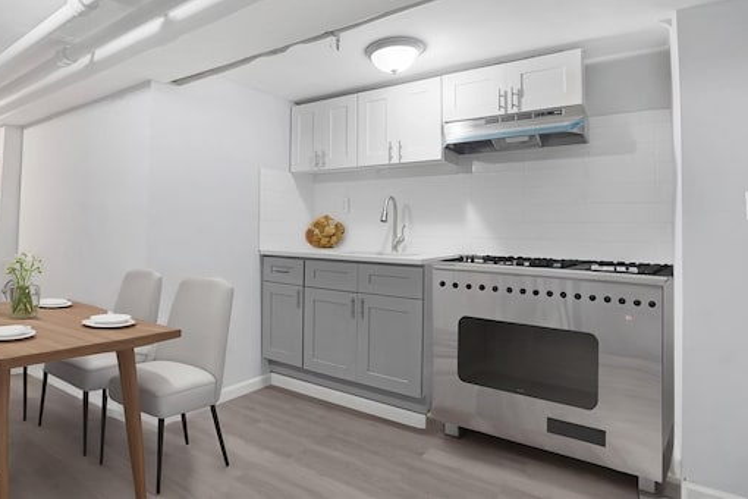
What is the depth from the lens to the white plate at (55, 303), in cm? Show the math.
Edges: (38, 303), (73, 303)
Real size parallel to the image plane ≈ 19.3 cm
Size in pixels = 73 - 38 = 35 px
Focal length ≈ 490 px
Depth = focal length * real size / size in pixels = 490 * 19.3 / 35 = 270.2 cm
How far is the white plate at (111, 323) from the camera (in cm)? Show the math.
Edges: (82, 324), (135, 323)
Real size parallel to the image plane ≈ 24.1 cm
Size in pixels = sqrt((135 - 82)^2 + (324 - 323)^2) = 53 px
Depth = focal length * real size / size in pixels = 490 * 24.1 / 53 = 222.8 cm
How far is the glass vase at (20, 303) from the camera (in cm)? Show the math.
Edges: (5, 294), (40, 294)
Real size parallel to the image plane ≈ 17.3 cm
Size in pixels = 40 - 5 = 35 px
Depth = focal length * real size / size in pixels = 490 * 17.3 / 35 = 242.2 cm
